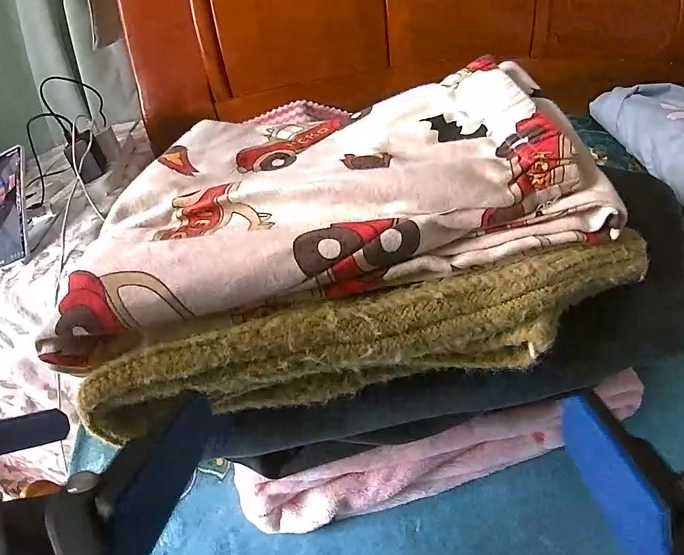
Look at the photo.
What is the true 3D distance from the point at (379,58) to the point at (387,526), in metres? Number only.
0.679
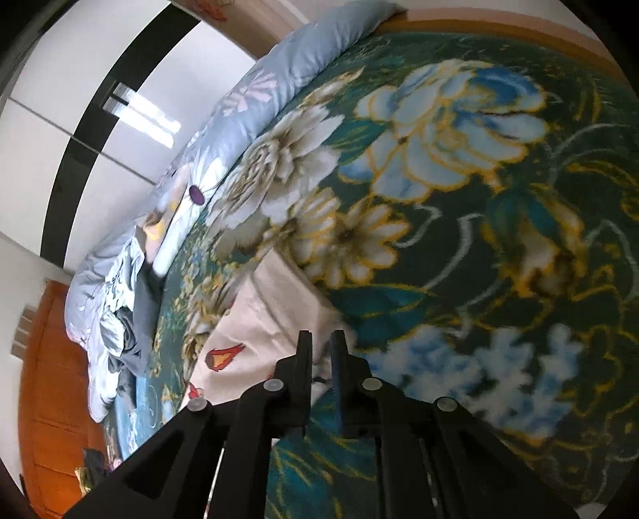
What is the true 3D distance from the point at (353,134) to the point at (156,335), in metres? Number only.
0.464
